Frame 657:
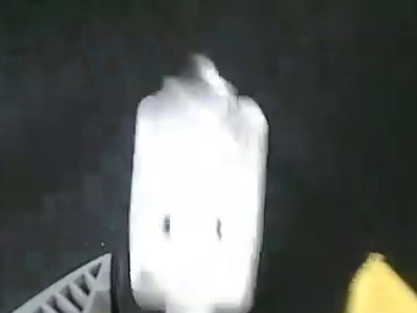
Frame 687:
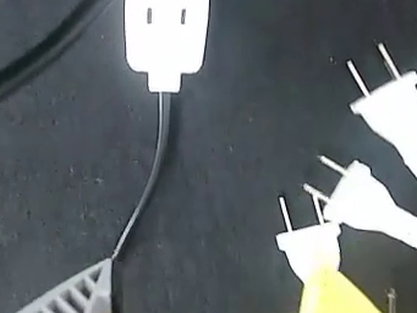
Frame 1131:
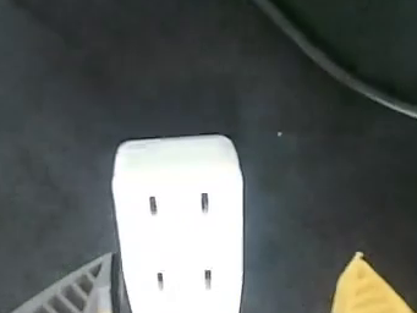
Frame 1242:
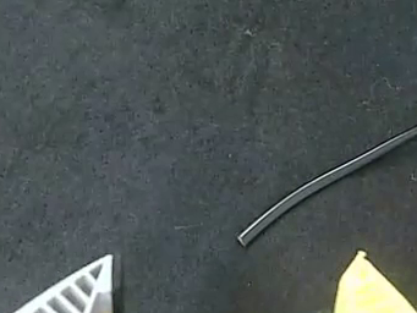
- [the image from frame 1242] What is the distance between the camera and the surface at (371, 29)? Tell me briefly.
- 23.6 cm.
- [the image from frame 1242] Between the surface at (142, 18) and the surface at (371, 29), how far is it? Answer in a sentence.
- I get 9.2 cm.
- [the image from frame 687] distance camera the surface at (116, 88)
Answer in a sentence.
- I'd say 21.1 cm.
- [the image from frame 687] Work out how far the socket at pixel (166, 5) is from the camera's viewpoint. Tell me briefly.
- Estimated at 19.1 cm.
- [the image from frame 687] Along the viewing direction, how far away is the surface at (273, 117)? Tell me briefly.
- 21.7 cm or so.
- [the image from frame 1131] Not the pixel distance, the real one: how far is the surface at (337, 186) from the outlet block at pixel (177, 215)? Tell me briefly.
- 4.7 cm
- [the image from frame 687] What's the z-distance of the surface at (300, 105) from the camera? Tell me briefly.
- Depth: 21.7 cm.
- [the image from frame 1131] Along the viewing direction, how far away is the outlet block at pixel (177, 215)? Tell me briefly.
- Around 12.8 cm.
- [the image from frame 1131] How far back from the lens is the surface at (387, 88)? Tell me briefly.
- 14.3 cm.
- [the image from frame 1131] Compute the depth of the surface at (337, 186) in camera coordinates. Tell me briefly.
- Roughly 15.1 cm.
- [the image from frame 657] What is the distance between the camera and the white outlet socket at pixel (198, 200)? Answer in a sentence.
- That's 12.4 cm.
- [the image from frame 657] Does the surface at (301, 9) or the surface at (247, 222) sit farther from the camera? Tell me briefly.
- Farther: the surface at (301, 9)
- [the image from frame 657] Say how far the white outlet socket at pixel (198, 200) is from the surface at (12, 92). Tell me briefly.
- Estimated: 6.0 cm.
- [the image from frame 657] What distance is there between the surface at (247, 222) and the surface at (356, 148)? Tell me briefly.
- Looks like 3.8 cm.
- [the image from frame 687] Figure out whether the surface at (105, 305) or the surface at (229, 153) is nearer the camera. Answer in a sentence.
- It looks like the surface at (105, 305) is nearer.
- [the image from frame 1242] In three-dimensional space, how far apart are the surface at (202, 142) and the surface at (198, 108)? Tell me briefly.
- Best guess: 1.4 cm.
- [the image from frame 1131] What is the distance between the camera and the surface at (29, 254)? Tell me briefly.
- Somewhere near 15.4 cm.
